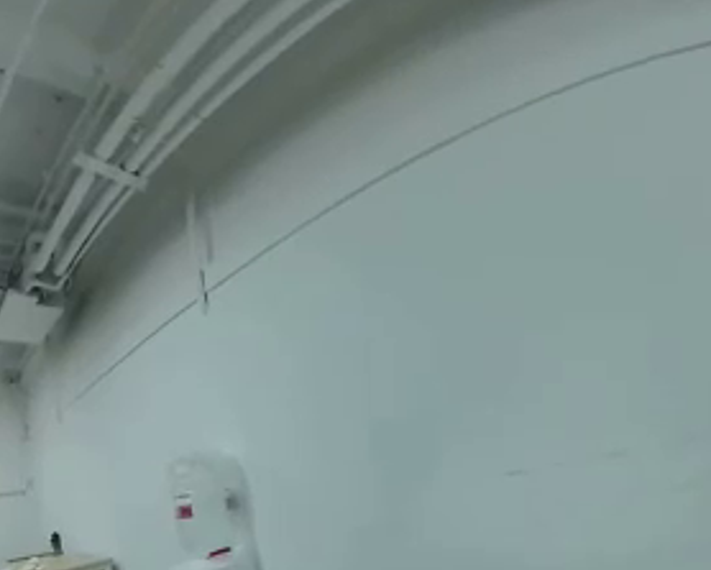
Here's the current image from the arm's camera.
Prompt: From the camera, how far is the spot at pixel (85, 433)?
A. 2.4 metres
B. 1.5 metres
C. 0.9 metres
D. 0.6 metres
Response: A

Prompt: depth from camera for the spot at pixel (195, 169)
A. 9.7 metres
B. 20.9 metres
C. 4.5 metres
D. 2.1 metres
Response: D

Prompt: From where this photo was taken, how far away is the spot at pixel (244, 205)?
A. 3.8 metres
B. 0.9 metres
C. 1.8 metres
D. 0.4 metres
Response: C

Prompt: Camera-wise, the spot at pixel (474, 563) or the spot at pixel (216, 175), which is closer?
A. the spot at pixel (474, 563)
B. the spot at pixel (216, 175)
Response: A

Prompt: I'm trying to figure out if the spot at pixel (228, 343) or the spot at pixel (326, 435) is closer to the camera. Which?
A. the spot at pixel (228, 343)
B. the spot at pixel (326, 435)
Response: B

Prompt: Can you estimate how far the spot at pixel (85, 433) is from the spot at pixel (326, 435)?
A. 3.5 metres
B. 2.4 metres
C. 5.3 metres
Response: B

